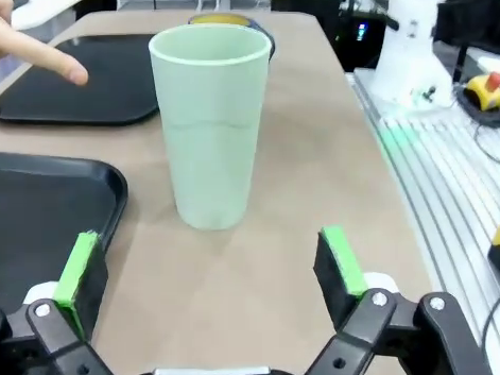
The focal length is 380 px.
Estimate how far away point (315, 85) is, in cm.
57.8
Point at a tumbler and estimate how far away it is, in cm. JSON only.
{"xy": [208, 126], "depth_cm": 26.5}
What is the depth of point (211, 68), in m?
0.238
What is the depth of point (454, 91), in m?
0.813
